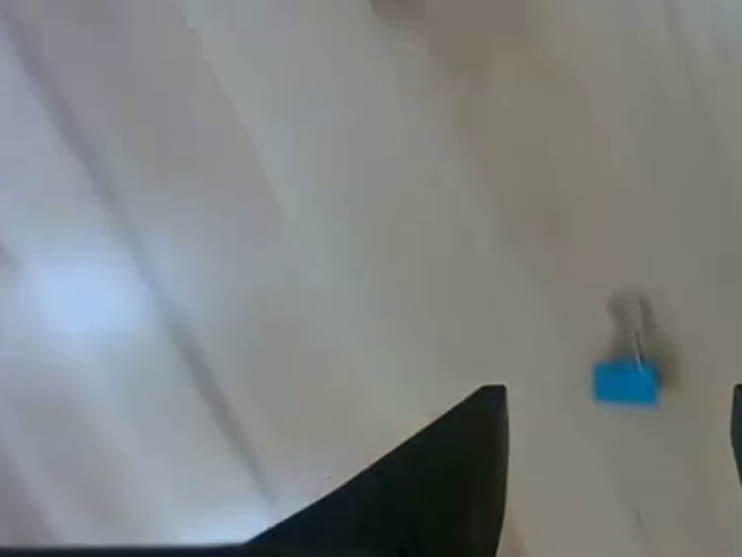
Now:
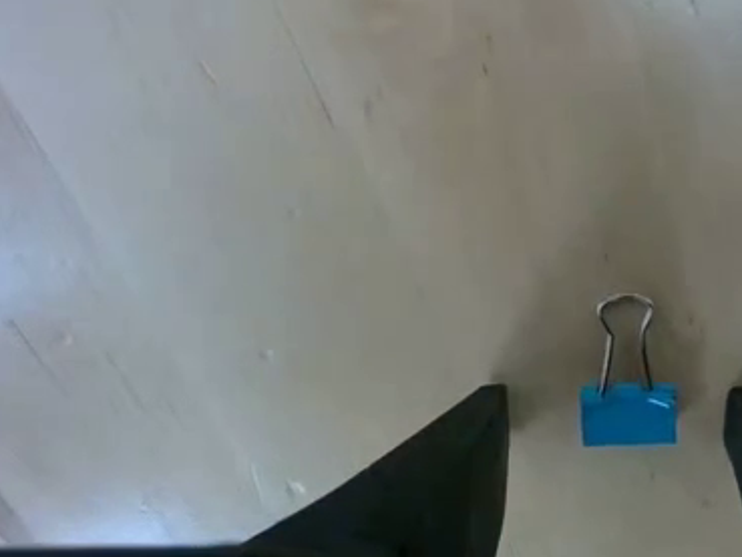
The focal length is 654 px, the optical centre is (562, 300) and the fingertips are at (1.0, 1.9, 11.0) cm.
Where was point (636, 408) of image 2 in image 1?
[632, 370]
